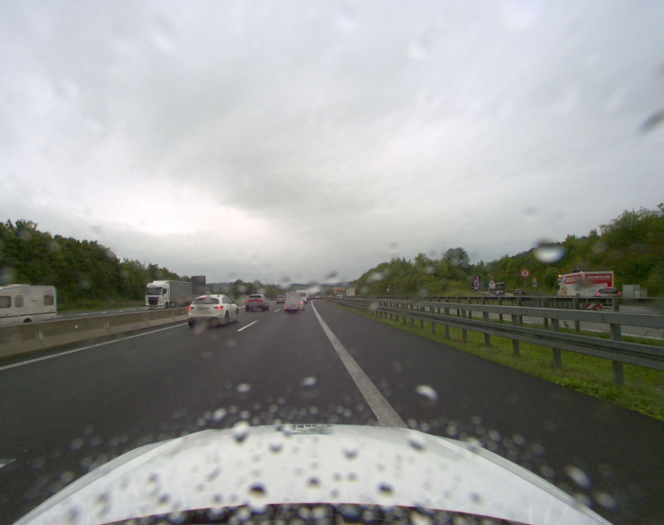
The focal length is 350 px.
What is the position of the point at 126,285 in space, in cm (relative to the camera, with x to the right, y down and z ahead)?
(-4522, 495, 7131)

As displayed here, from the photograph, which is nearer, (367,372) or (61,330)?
(367,372)

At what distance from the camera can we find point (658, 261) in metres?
41.7

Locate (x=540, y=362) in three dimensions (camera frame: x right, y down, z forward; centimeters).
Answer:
(454, 220, 792)

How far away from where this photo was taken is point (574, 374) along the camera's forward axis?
6736 mm

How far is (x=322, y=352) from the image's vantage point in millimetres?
9025

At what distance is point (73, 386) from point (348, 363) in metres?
5.30

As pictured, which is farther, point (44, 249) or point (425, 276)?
point (425, 276)

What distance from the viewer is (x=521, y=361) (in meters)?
7.97

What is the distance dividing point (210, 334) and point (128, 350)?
3974 millimetres

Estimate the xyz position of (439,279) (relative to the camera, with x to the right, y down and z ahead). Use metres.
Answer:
(18.85, 3.21, 63.84)

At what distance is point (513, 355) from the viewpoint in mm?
8765

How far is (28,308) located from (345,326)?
713 inches

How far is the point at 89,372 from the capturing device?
21.5 ft

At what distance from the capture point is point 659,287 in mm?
41620

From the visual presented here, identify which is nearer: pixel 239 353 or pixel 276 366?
pixel 276 366

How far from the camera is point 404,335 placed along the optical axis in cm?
1289

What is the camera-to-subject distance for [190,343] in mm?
10631

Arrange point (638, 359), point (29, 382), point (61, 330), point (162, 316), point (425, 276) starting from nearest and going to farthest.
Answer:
1. point (638, 359)
2. point (29, 382)
3. point (61, 330)
4. point (162, 316)
5. point (425, 276)

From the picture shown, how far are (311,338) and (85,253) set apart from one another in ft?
208

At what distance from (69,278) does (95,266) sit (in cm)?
1107

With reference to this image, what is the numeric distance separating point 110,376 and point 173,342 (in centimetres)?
486

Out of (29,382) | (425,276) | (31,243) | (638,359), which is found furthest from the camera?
(425,276)
